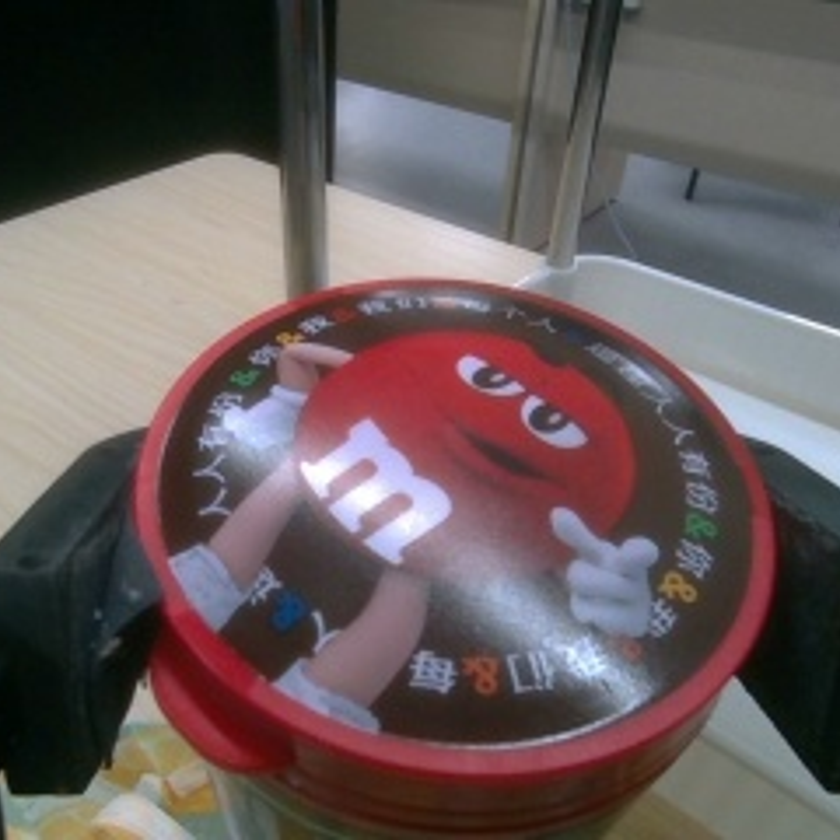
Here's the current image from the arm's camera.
Question: How far should the jaws open to grab the lid at (453, 509)?
Options: 6.4 centimeters | 1.9 centimeters | 3.5 centimeters | 1.0 centimeters
Answer: 6.4 centimeters

